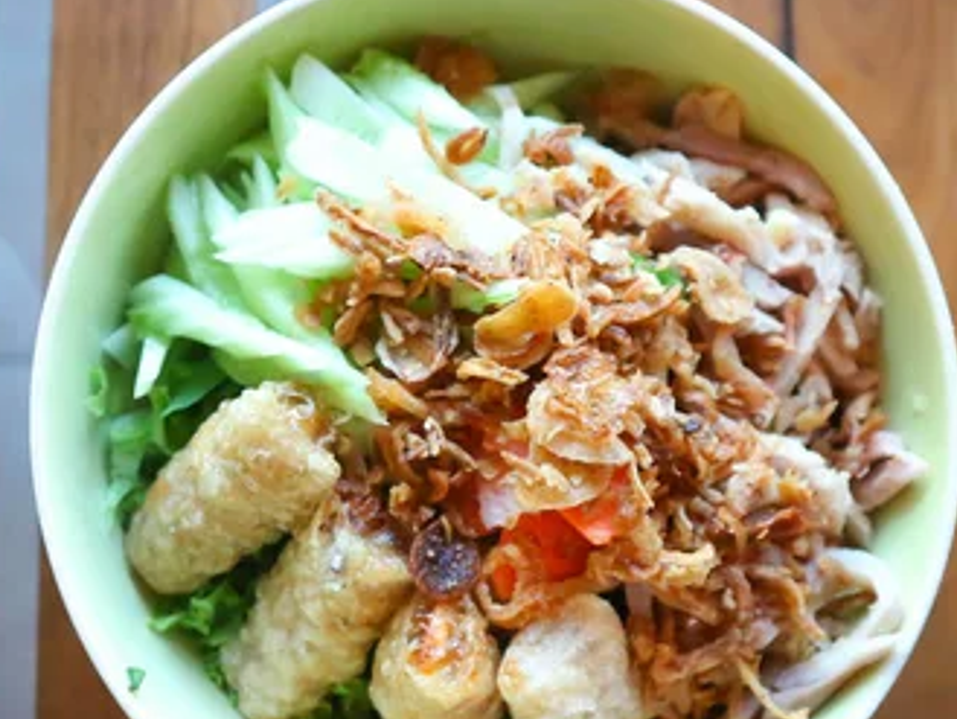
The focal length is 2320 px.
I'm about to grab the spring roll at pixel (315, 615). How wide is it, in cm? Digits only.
2.4
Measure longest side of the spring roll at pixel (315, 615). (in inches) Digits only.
1.6
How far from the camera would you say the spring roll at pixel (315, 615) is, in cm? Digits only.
43.3
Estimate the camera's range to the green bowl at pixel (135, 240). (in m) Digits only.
0.458
